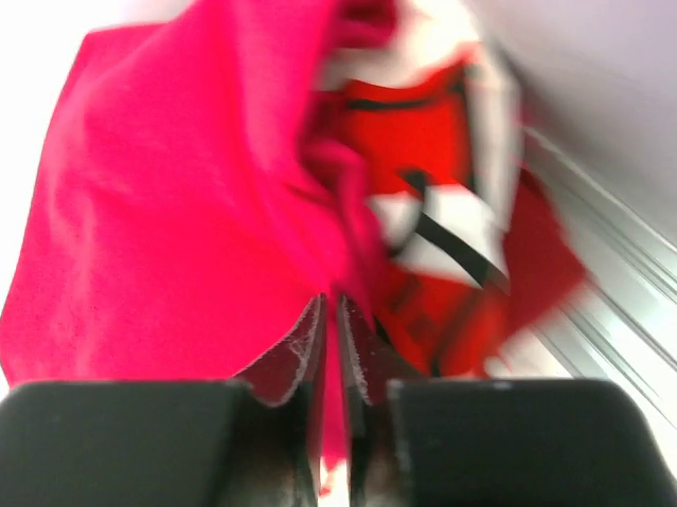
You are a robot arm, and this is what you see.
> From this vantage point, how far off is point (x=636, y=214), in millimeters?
180 mm
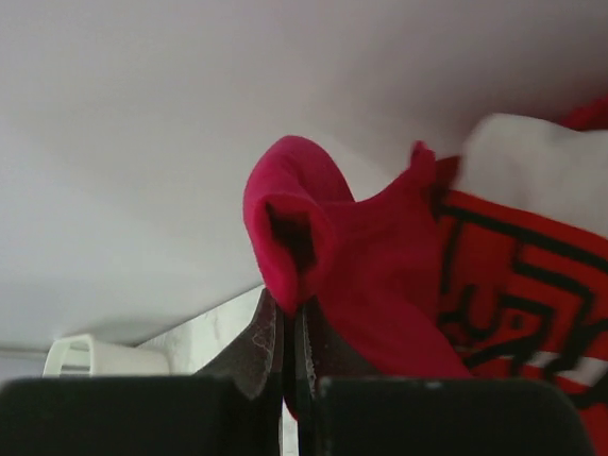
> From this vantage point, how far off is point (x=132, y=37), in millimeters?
245 mm
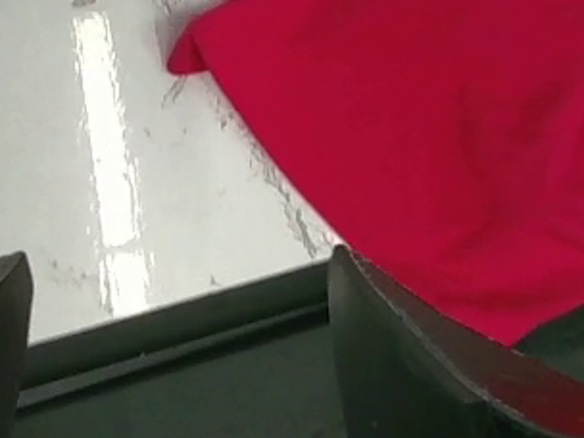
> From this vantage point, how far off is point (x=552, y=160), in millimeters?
409 mm
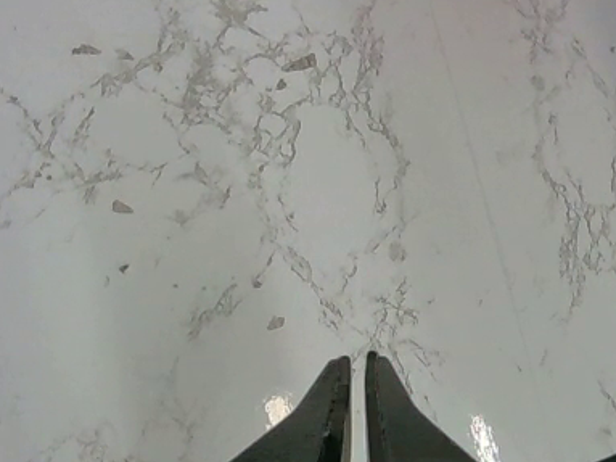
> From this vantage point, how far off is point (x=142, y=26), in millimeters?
384 mm
